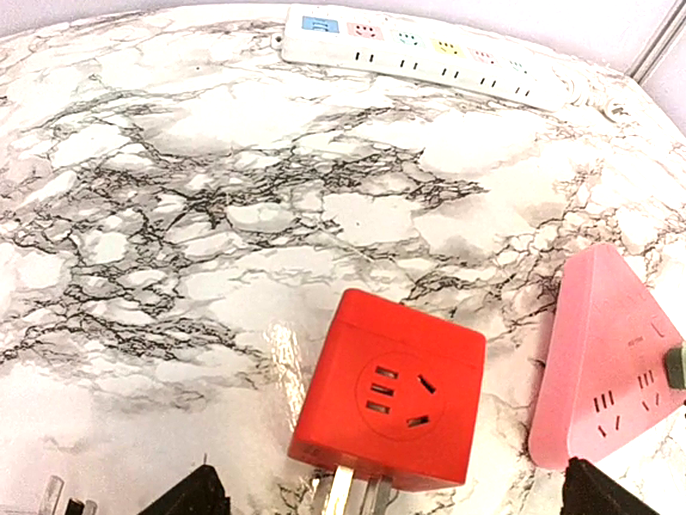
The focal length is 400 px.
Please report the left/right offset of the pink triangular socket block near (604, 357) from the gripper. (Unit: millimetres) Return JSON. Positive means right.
{"right_mm": 112}
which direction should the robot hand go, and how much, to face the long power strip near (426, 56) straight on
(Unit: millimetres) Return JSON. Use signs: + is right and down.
{"right_mm": 31, "down_mm": -137}
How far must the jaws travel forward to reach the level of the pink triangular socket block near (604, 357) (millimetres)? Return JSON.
{"value_mm": 95}
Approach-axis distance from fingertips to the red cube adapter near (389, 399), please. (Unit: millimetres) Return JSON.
{"value_mm": 38}
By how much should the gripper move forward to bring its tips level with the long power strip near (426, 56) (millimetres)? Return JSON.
{"value_mm": 324}
